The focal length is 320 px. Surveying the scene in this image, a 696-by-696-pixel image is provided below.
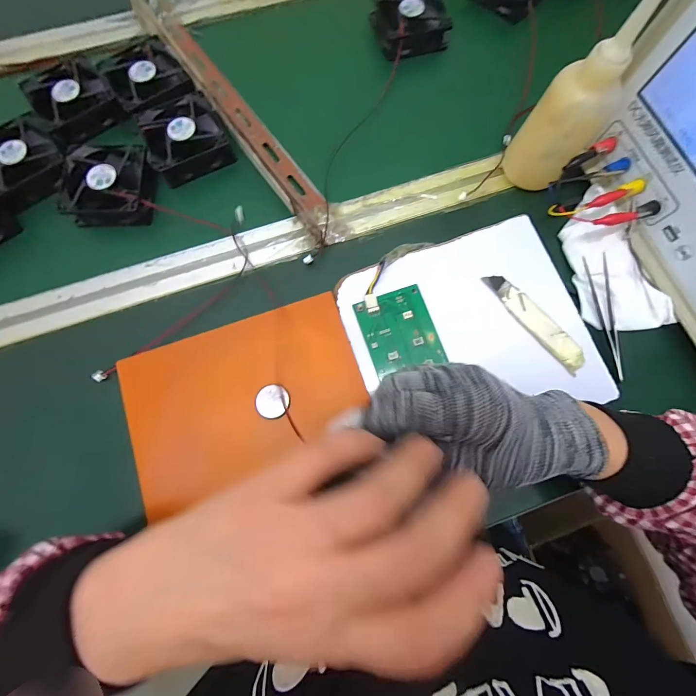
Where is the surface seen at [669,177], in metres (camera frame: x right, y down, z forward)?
(0.278, -0.148, 0.275)

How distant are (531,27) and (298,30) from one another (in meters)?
0.302

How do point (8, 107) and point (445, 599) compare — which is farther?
point (8, 107)

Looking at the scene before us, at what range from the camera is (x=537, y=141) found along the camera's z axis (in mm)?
308

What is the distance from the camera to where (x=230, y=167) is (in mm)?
363

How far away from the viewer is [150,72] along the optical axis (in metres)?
0.352

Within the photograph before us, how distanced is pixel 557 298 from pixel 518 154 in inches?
6.15

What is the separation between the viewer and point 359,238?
33.3cm

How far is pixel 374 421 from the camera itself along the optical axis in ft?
0.582

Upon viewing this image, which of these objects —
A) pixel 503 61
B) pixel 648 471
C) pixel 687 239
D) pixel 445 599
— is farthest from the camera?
pixel 503 61

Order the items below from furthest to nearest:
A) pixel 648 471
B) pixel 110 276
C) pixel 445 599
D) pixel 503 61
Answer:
1. pixel 503 61
2. pixel 110 276
3. pixel 648 471
4. pixel 445 599

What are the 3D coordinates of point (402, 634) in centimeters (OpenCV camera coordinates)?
(1.9, 9.8, 10.9)

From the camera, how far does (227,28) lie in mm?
404

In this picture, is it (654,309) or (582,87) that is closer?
(582,87)

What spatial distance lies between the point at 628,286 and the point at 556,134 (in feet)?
0.518

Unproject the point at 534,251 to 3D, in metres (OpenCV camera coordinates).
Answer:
(0.183, -0.094, 0.312)

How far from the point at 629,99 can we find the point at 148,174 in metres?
0.468

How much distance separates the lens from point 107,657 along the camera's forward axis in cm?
13.0

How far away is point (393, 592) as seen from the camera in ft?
0.373

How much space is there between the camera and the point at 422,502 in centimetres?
13.3

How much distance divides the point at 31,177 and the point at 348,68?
1.401 feet

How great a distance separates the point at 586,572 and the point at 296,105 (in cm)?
113.2

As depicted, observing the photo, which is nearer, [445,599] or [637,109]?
[445,599]
